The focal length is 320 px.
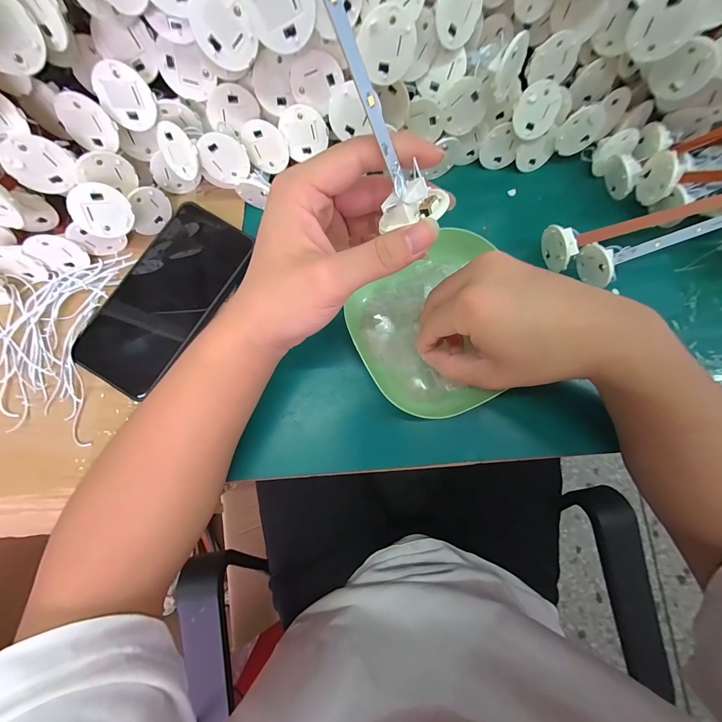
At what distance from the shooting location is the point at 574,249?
0.848ft

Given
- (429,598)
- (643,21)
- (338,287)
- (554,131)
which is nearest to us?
(338,287)

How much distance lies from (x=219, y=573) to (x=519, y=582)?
0.378 m

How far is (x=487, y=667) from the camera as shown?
267 mm

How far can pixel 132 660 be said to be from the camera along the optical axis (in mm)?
184

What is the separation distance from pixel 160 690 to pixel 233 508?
49.7 cm

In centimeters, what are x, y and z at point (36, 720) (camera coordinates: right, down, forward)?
(-15.8, 17.4, 15.4)

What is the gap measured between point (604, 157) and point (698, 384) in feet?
0.742

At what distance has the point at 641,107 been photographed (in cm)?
28.8

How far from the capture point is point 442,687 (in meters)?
0.261

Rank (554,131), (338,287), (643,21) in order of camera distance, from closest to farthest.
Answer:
(338,287) → (643,21) → (554,131)

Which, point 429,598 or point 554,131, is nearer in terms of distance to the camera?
point 554,131

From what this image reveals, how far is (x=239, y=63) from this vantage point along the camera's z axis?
0.205 m

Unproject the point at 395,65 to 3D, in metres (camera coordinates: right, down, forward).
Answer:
(0.024, -0.203, 0.219)

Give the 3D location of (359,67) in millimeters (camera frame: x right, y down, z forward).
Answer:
(-1, -120, 131)

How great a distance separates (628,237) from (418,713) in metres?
0.465

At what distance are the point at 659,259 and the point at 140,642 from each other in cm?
49.8

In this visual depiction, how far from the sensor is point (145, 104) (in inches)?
9.09

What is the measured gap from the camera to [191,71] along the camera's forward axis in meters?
0.231

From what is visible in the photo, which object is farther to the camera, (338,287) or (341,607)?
(341,607)

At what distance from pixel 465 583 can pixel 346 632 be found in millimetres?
144

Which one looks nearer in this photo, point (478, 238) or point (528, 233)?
point (478, 238)

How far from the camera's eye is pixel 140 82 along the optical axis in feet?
0.731
